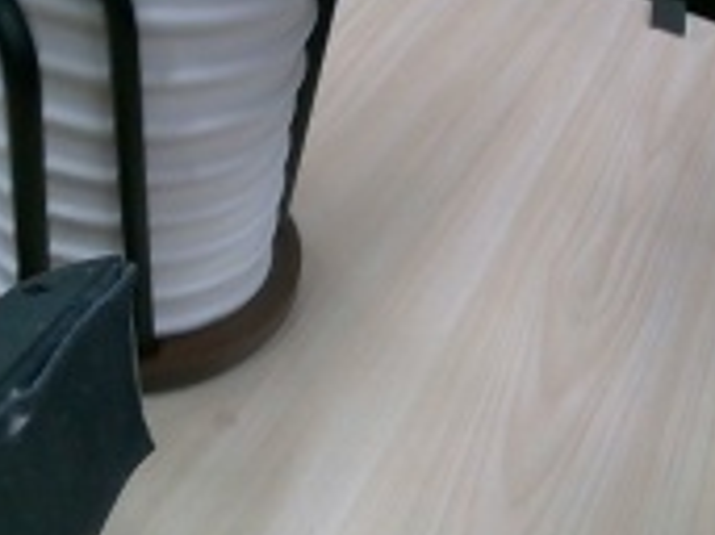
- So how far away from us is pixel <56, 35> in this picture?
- about 0.192 m
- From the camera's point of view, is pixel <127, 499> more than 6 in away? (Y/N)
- Y
